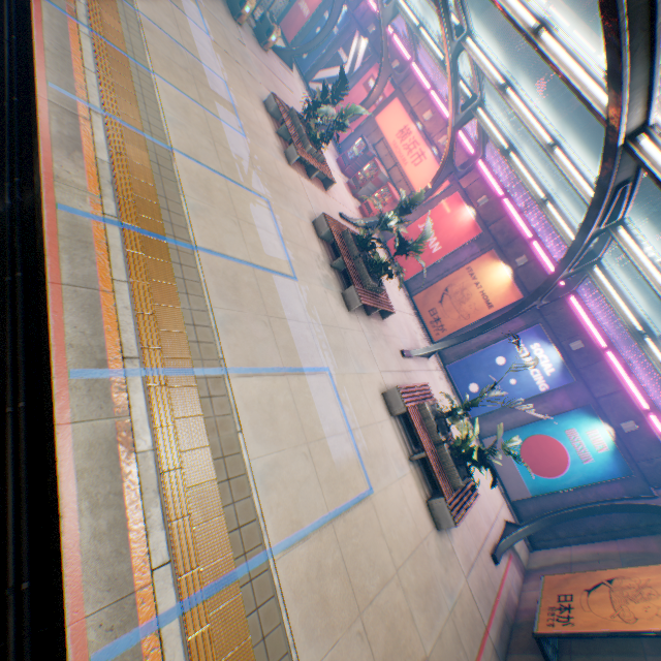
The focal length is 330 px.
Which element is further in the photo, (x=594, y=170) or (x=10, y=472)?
(x=594, y=170)

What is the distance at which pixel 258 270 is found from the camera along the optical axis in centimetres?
841

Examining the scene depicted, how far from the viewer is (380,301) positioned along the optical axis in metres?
12.3

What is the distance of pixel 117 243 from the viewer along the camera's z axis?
5.66 metres

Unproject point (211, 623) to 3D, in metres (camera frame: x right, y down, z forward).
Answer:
(-1.47, 3.62, 4.08)

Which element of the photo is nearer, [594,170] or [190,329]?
[190,329]

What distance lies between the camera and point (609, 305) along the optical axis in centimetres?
948

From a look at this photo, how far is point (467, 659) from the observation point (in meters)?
7.37

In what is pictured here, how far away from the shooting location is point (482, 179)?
15.8 m

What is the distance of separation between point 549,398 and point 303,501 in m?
12.1

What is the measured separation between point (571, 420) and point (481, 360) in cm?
394

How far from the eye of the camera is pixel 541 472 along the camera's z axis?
43.8ft

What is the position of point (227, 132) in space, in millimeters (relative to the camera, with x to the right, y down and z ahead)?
(-3347, -6443, 10766)

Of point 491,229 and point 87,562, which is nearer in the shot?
point 87,562

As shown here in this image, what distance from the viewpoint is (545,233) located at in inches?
556

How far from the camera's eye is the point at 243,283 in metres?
7.68

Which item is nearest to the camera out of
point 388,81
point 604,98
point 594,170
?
point 604,98

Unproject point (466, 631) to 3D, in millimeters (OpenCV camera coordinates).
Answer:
(3212, 7120, 7816)

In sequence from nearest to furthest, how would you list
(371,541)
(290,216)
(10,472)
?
(10,472)
(371,541)
(290,216)

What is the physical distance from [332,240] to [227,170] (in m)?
4.50

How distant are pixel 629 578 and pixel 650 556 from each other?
331 centimetres

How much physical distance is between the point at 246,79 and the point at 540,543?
23.2 meters

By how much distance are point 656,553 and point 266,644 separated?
1287cm
